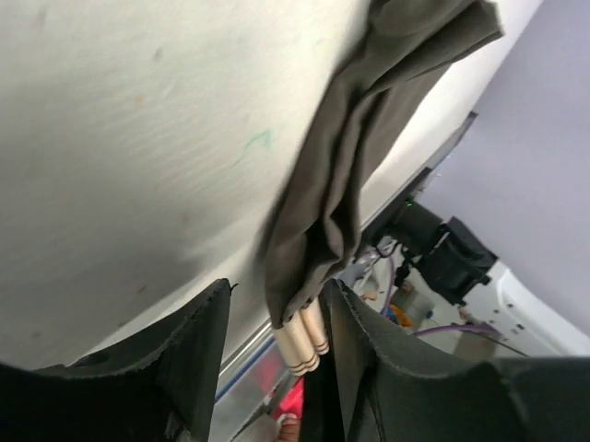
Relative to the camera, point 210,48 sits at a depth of 8.2 cm.
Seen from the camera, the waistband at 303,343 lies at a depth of 20.6 cm.
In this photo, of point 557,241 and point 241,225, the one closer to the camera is point 241,225.
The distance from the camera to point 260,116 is 11.5 cm.
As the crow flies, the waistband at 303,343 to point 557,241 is 69.8 cm.
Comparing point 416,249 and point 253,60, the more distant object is point 416,249.
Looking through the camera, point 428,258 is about 48.8 cm away.
